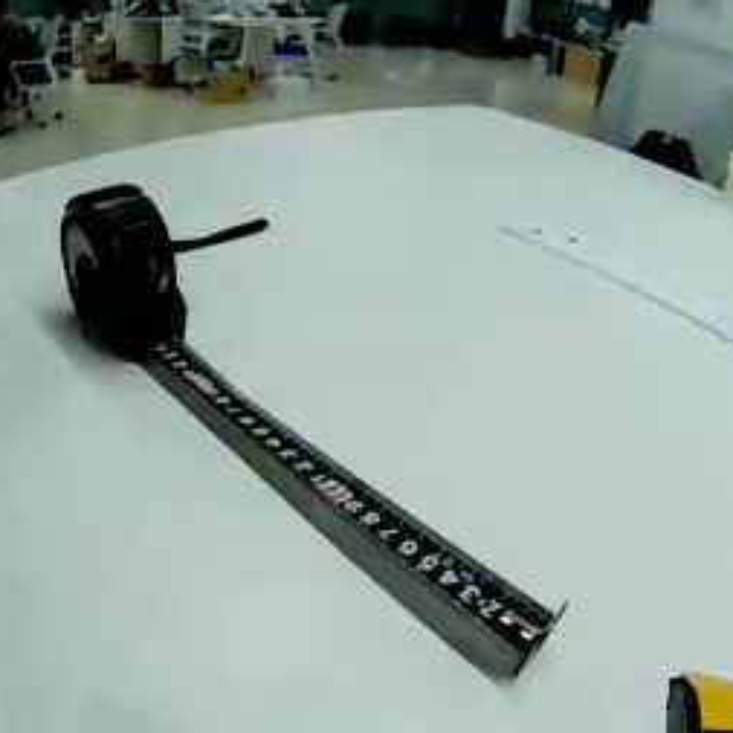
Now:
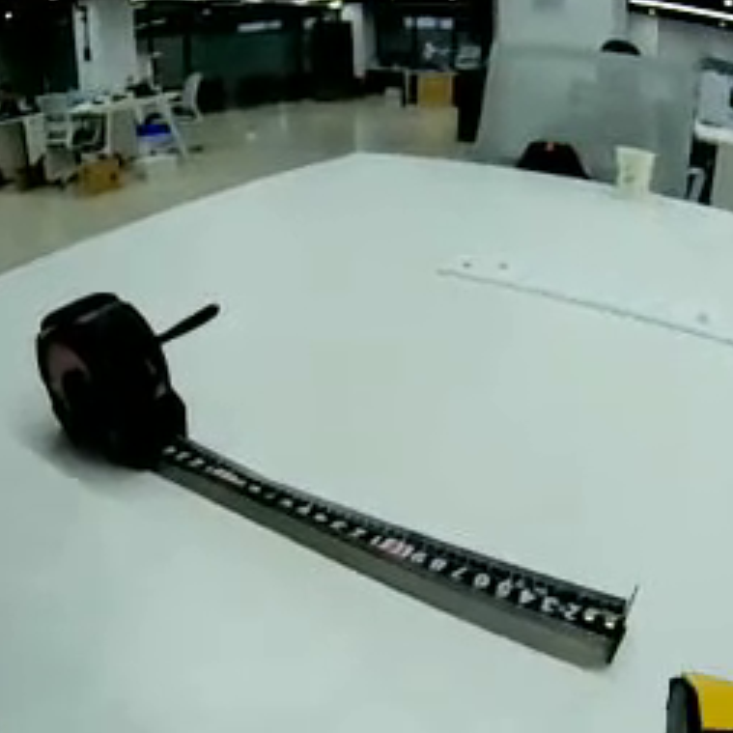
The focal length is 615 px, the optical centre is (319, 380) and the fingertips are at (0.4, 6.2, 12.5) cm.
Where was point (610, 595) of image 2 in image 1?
[537, 603]
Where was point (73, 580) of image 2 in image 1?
[34, 455]
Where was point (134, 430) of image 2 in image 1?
[127, 321]
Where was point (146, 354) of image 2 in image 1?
[151, 251]
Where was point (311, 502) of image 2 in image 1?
[272, 425]
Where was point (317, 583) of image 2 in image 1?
[254, 511]
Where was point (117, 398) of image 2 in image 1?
[116, 288]
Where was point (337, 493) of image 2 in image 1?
[302, 424]
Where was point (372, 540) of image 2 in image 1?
[315, 477]
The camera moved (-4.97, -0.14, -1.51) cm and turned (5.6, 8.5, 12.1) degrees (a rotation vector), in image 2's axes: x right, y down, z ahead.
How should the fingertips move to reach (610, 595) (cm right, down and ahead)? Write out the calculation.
Same point in image 1: (537, 603)
Lens distortion: too large to triangulate
Depth ~ 21.4 cm
Right of the camera ~ 11.6 cm
Down from the camera ~ 8.5 cm
From the fingertips = (right, down, depth) - fingertips = (11.6, 8.5, 21.4) - (0.4, 6.2, 12.5) = (11.2, 2.3, 8.9) cm
Between the fingers? no
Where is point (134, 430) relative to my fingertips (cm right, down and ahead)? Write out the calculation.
Same point in image 1: (127, 321)
Lens distortion: small
Without the rotation = (127, 321) rotated by (-5.6, -8.5, -12.1) degrees = (20, 433)
Parallax in x = 20 - 134 = -114 px
Pixels from centre = 20 - 319 = -299 px
Depth = (focal length * move right - pixels from centre * move ahead) / parallax = (615 * (-4.97) - (-299) * (-1.51)) / (-114) = (-3056.55 - 451.49) / (-114) = -3508.04 / (-114) = 30.8 cm
Right of the camera ~ -9.6 cm
Down from the camera ~ 2.6 cm
From the fingertips = (right, down, depth) - fingertips = (-9.6, 2.6, 30.8) - (0.4, 6.2, 12.5) = (-10.0, -3.6, 18.3) cm
Between the fingers? no
